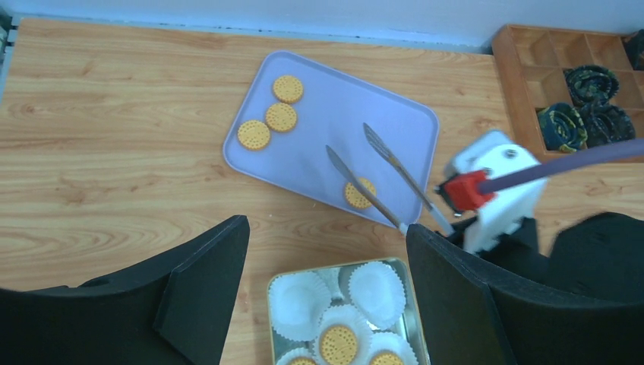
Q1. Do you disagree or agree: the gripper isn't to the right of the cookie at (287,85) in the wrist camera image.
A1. disagree

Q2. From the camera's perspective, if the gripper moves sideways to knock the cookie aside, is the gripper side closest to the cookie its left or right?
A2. left

